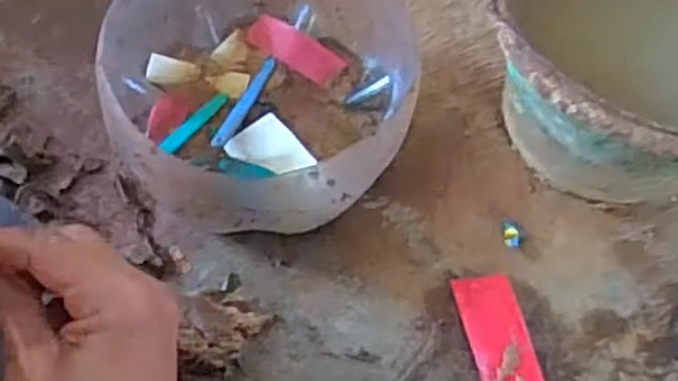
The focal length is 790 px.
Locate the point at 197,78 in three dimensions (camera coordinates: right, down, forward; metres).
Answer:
(-0.128, -0.100, 0.694)

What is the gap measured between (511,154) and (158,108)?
30.8 cm

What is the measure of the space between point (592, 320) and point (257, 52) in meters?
0.353

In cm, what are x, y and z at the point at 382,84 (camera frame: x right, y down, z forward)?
(3.5, -9.2, 68.8)

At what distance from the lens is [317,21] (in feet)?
2.348

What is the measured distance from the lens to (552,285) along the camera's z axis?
0.658 meters

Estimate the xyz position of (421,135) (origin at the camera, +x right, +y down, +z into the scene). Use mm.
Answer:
(69, -49, 698)

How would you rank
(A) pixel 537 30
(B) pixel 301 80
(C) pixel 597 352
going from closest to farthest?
(C) pixel 597 352 → (B) pixel 301 80 → (A) pixel 537 30

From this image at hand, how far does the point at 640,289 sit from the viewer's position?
658mm

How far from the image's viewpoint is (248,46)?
71.7 centimetres

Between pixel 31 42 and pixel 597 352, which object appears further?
pixel 31 42

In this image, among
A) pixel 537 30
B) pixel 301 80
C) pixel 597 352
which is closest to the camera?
pixel 597 352

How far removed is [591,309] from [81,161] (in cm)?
43.0

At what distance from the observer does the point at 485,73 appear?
741 millimetres

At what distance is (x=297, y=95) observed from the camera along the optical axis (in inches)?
27.35

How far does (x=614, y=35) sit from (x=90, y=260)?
0.580 m

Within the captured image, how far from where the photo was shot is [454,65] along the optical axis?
0.747 m

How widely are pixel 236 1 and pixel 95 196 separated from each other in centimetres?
21.4

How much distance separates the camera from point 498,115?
0.725 metres

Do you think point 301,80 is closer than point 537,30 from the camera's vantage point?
Yes

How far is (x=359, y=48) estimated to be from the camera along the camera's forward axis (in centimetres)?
71.0

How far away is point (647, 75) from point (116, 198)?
483 mm

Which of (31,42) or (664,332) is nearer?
(664,332)
